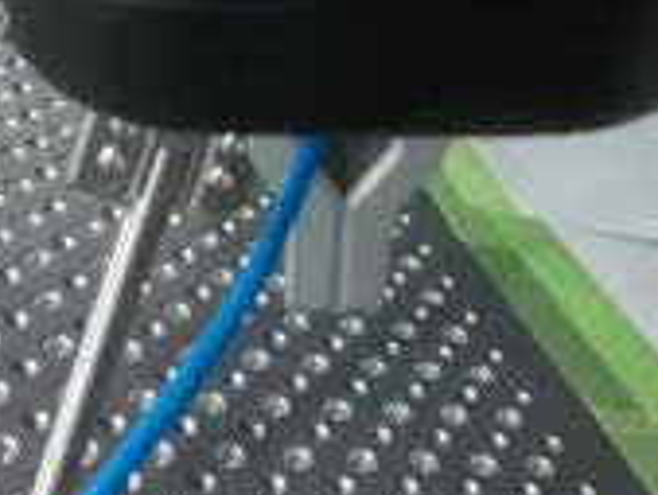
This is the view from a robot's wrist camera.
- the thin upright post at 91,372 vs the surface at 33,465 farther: the surface at 33,465
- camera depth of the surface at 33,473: 0.279m
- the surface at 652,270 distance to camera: 0.499m
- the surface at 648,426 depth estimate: 0.395m
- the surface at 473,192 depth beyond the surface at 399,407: 0.143m
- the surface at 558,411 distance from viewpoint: 0.383m
